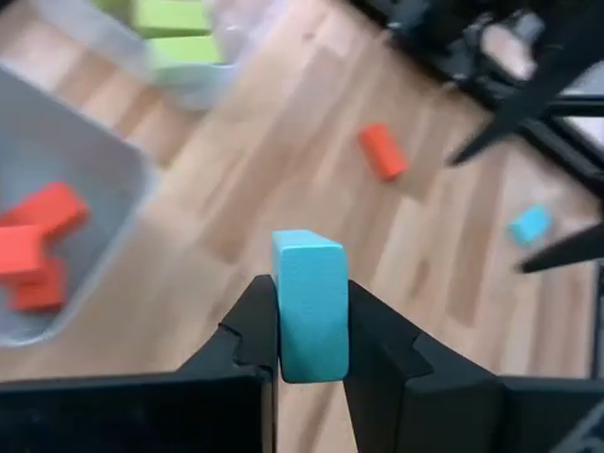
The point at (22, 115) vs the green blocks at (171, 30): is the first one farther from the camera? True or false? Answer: False.
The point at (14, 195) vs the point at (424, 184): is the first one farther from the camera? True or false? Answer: False.
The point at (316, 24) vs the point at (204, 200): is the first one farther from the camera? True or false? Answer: True.
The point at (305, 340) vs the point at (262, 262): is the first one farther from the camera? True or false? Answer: False.
